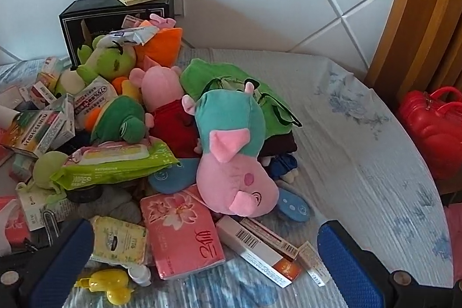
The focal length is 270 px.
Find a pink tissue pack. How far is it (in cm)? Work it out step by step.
Pixel: (182, 235)
Endpoints: (149, 241), (213, 222)
Size in pixels = √((213 - 149)² + (241 - 222)²) = 67 px
Real size ≈ 8.8 cm
Distance = focal length × real size / size in pixels = 270 × 8.8 / 67 = 35.5 cm
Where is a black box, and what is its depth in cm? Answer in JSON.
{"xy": [102, 14], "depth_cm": 55.0}
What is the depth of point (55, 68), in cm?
49.4
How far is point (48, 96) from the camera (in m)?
0.468
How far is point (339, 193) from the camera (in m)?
0.444
